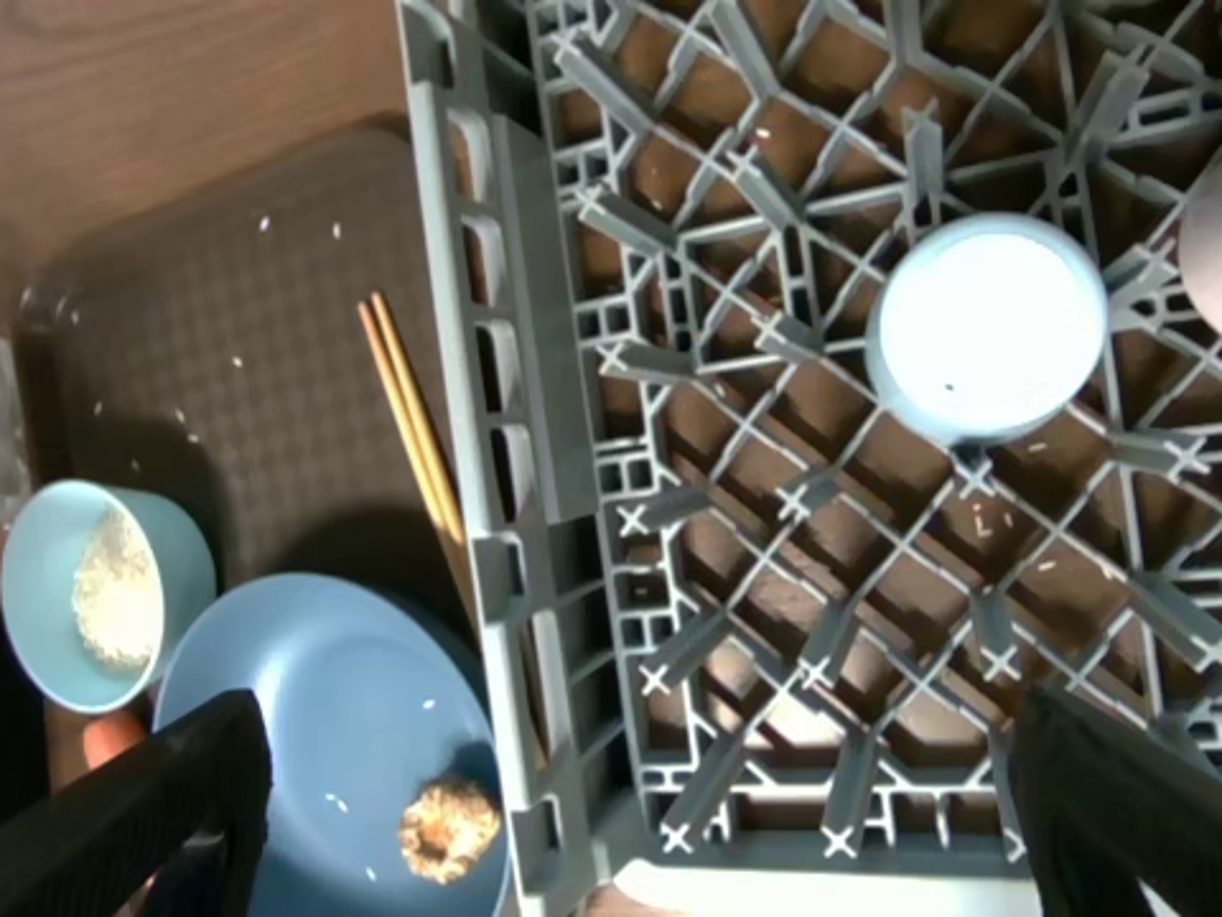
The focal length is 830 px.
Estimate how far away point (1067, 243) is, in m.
0.21
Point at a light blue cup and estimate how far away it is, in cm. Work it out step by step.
Position in the image: (85, 686)
Endpoints: (32, 679), (157, 496)
Size in pixels = sqrt((157 - 32)^2 + (679 - 496)^2) = 222 px
Real size ≈ 12.2 cm
Distance = focal length * real size / size in pixels = 830 * 12.2 / 222 = 45.6 cm
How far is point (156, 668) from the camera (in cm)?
41.0
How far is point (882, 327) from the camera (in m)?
0.23
